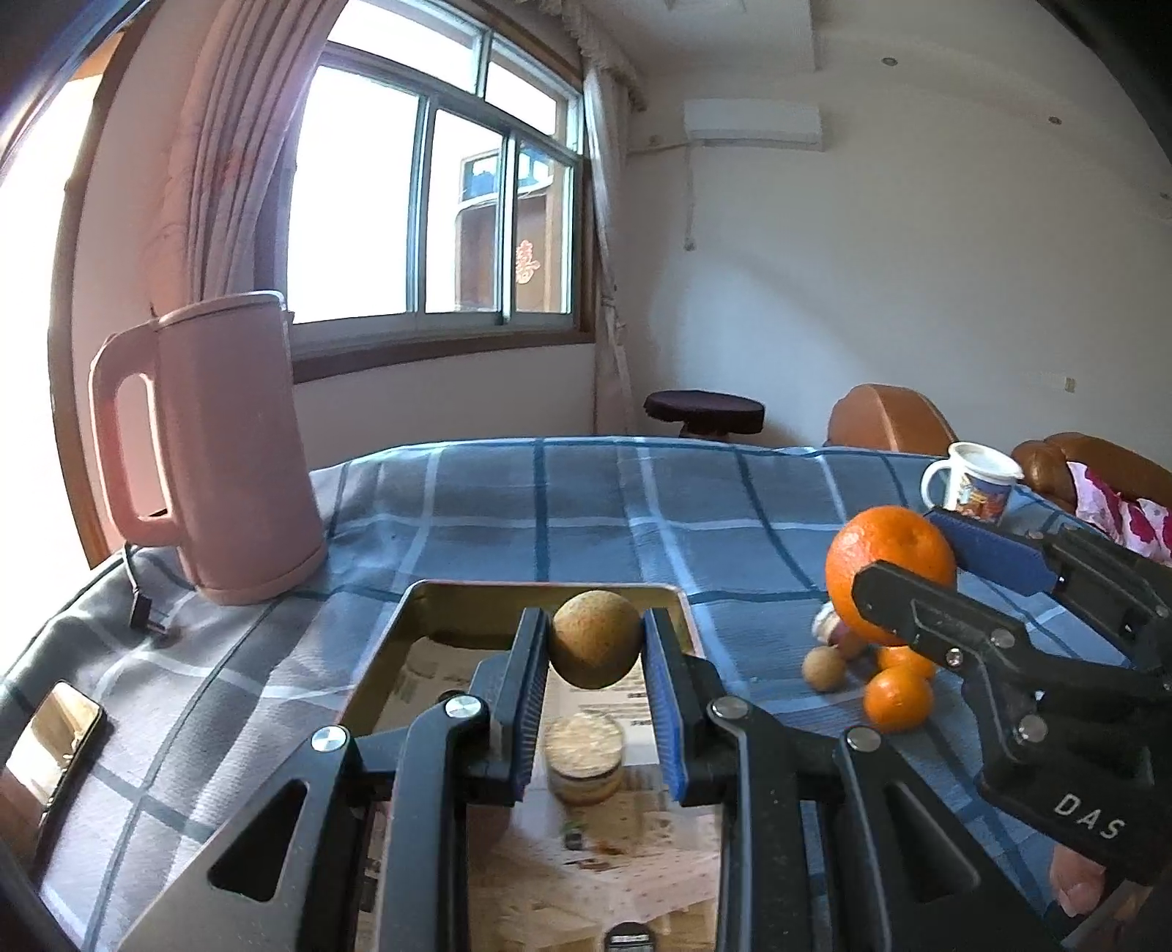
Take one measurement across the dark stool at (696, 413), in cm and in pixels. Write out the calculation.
Physical size ≈ 60.4 cm
Edge pixels: (643, 407), (763, 421)
Size in pixels = √((763 − 643)² + (421 − 407)²) = 121 px
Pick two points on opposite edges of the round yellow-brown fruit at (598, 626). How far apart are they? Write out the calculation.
Physical size ≈ 2.6 cm
Edge pixels: (588, 689), (604, 590)
Size in pixels = √((604 − 588)² + (689 − 590)²) = 100 px
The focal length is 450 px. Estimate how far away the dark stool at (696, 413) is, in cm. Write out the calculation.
Depth = focal length × physical size / size in pixels = 450 × 60.4 / 121 = 224.6 cm
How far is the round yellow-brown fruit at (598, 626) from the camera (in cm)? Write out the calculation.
Depth = focal length × physical size / size in pixels = 450 × 2.6 / 100 = 11.7 cm
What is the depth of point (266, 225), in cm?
69.9
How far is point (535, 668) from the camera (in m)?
0.095
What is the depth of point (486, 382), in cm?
167.8
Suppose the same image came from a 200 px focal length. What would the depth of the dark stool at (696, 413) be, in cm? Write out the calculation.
Depth = focal length × physical size / size in pixels = 200 × 60.4 / 121 = 99.8 cm
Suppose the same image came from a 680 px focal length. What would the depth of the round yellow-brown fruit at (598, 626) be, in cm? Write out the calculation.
Depth = focal length × physical size / size in pixels = 680 × 2.6 / 100 = 17.7 cm
